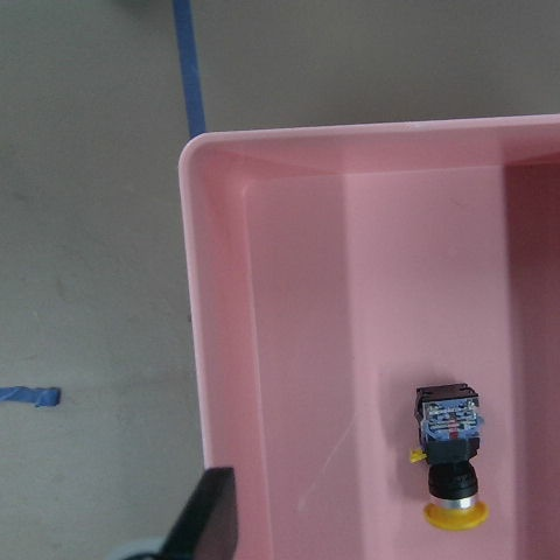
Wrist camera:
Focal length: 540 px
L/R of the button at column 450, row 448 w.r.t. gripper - Right
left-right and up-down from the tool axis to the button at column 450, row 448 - Right 0.040 meters, down 0.051 meters
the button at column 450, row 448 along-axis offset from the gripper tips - 0.142 meters
